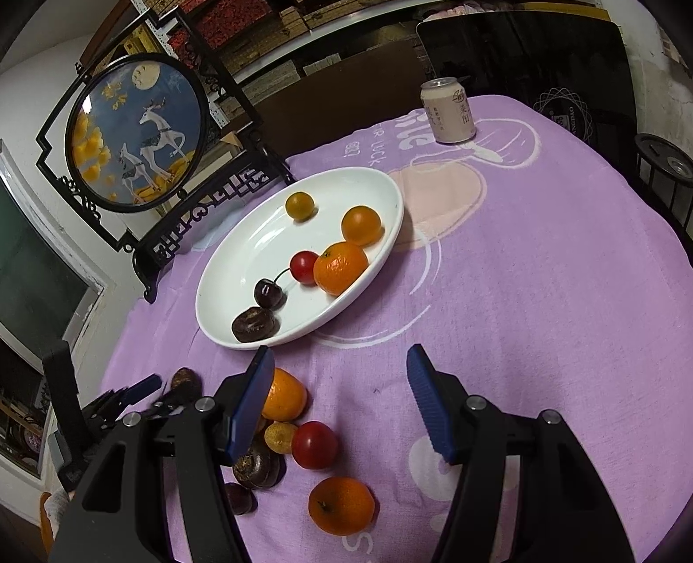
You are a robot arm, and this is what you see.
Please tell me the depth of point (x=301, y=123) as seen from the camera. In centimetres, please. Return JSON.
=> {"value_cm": 99.6}
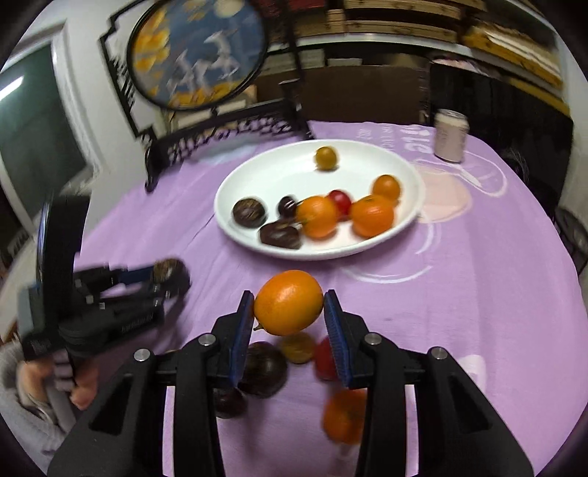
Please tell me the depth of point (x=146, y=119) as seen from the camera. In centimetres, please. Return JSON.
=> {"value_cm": 106.5}
